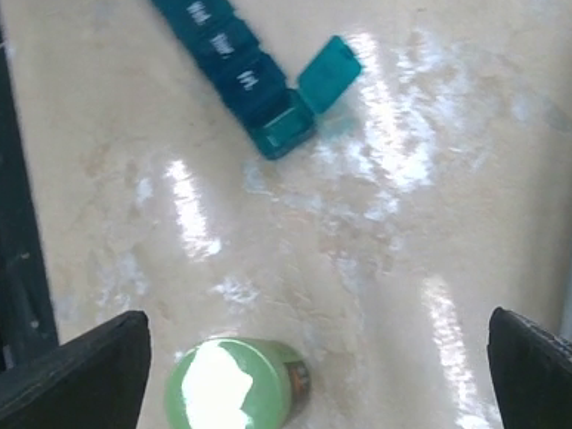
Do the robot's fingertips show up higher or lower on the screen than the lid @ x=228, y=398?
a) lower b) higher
b) higher
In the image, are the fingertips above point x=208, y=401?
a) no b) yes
b) yes
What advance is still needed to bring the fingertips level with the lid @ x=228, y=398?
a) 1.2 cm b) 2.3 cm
b) 2.3 cm
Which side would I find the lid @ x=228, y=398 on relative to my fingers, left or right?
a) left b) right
a) left
